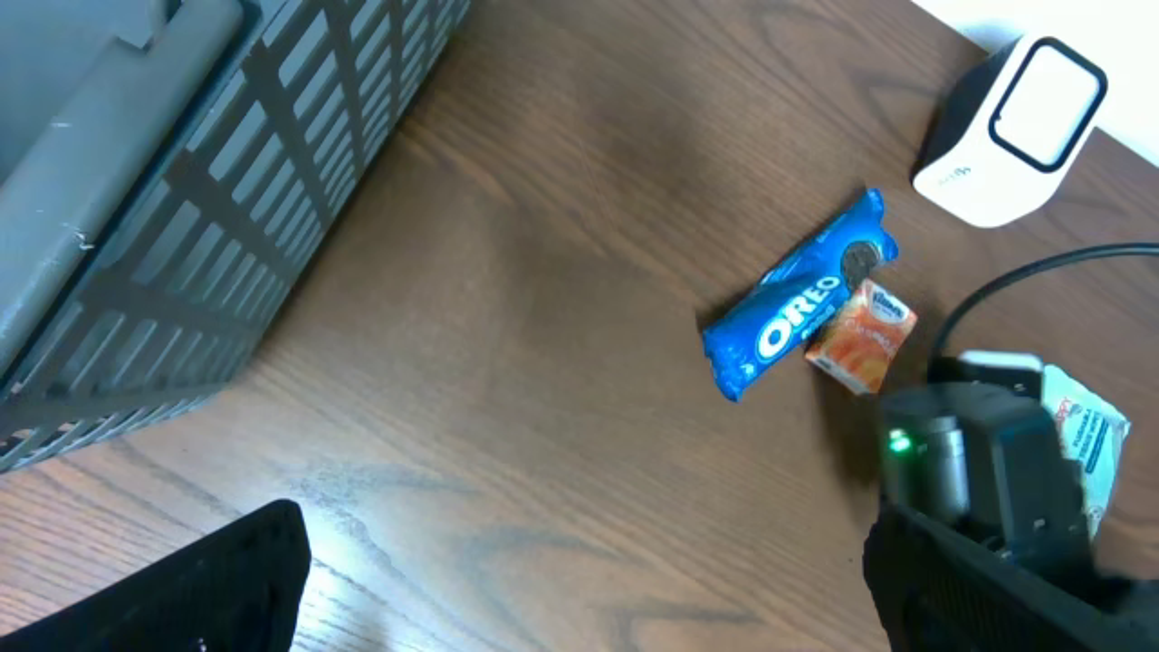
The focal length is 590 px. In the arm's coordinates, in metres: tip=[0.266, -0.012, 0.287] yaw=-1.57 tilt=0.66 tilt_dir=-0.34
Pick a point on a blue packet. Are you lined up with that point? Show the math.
Blue packet: at (803, 290)
Where the gripper would land if it went straight down: (465, 449)
Gap right in the image: about 0.225 m
Gap up in the image: about 0.111 m
Image right, in the arm's axes = (cos(yaw), sin(yaw)) = (cos(-1.57), sin(-1.57)) = (0.001, -1.000)
Image up, in the arm's axes = (-sin(yaw), cos(yaw)) = (1.000, 0.001)
Move = gap right * image right + gap up * image up = 0.225 * (0.001, -1.000) + 0.111 * (1.000, 0.001) = (0.111, -0.225) m
New position = tip + move = (0.266, -0.012) + (0.111, -0.225) = (0.377, -0.237) m
Distance to move = sqrt(0.111^2 + (-0.225)^2) = 0.251 m
Lined up (within 0.02 m)? 0.251 >= 0.02, so no
